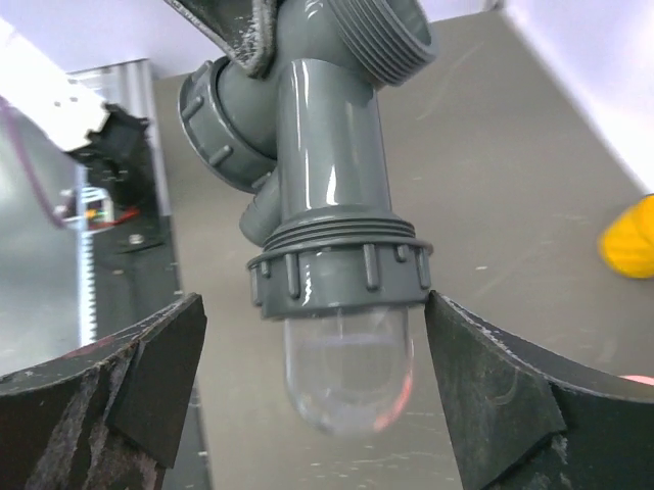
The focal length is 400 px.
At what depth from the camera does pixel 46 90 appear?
1.379 ft

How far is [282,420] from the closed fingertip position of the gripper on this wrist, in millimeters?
370

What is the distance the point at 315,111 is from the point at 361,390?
9.5 cm

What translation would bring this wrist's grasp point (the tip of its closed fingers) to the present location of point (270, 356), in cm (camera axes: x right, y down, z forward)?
(-6.7, 11.6, 35.3)

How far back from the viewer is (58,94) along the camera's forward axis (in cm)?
43.0

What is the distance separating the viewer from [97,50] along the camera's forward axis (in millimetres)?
714

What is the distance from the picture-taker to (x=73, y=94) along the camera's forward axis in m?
0.442

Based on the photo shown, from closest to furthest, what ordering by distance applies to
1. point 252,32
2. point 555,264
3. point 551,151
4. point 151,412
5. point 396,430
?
1. point 151,412
2. point 252,32
3. point 396,430
4. point 555,264
5. point 551,151

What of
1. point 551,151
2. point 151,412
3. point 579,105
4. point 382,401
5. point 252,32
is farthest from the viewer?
point 579,105

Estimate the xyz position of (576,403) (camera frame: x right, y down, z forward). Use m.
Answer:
(0.040, 0.025, 0.063)

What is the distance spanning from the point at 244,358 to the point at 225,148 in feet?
1.225

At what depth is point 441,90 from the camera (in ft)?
2.346

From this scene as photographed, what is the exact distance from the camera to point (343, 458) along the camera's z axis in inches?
17.66

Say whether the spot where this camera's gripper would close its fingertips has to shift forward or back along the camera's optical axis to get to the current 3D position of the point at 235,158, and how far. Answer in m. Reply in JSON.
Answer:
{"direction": "forward", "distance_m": 0.035}

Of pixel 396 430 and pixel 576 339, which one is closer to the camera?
pixel 396 430

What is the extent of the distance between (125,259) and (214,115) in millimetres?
453

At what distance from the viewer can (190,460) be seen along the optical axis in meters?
0.446

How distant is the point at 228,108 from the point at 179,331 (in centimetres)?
10.3

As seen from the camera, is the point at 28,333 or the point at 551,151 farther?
the point at 551,151

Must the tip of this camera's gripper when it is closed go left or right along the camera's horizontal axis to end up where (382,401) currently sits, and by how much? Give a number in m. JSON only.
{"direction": "right", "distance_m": 0.022}

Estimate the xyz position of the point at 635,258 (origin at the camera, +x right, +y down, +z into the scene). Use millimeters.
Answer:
(396, 13, 508)

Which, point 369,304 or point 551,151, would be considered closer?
point 369,304

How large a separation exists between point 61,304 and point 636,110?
35.19 inches

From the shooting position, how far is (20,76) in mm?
402

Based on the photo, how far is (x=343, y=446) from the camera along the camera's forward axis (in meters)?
0.454

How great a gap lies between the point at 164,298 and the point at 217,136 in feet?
1.345

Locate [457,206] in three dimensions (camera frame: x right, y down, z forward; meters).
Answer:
(0.196, -0.063, 0.602)
